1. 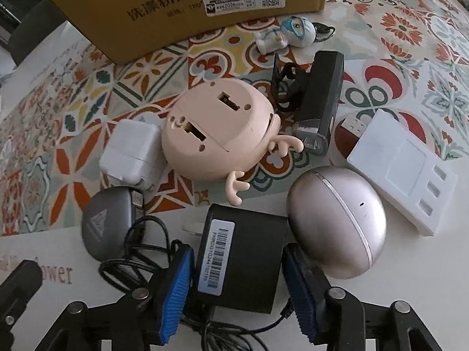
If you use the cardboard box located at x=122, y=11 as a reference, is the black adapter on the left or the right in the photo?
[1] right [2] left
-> [1] right
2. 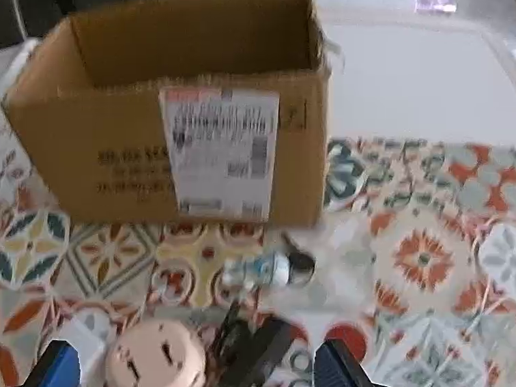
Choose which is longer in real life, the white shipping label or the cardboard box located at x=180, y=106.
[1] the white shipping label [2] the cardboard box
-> [2] the cardboard box
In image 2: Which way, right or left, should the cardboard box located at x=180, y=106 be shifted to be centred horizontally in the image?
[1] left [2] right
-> [2] right
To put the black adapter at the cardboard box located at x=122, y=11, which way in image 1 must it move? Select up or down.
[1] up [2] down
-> [1] up
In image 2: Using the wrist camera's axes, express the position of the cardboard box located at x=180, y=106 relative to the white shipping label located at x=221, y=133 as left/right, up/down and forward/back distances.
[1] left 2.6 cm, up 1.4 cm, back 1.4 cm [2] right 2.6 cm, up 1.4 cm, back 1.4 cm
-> [1] left 2.6 cm, up 1.4 cm, back 1.4 cm
